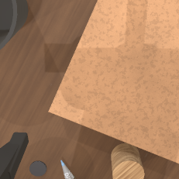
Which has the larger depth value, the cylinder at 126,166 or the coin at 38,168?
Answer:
The coin
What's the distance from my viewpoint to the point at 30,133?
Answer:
31.5 centimetres
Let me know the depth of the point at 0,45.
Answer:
20.7 centimetres
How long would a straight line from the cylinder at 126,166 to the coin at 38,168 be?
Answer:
11.1 centimetres
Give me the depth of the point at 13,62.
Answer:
29.0 centimetres
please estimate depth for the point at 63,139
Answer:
31.6 centimetres
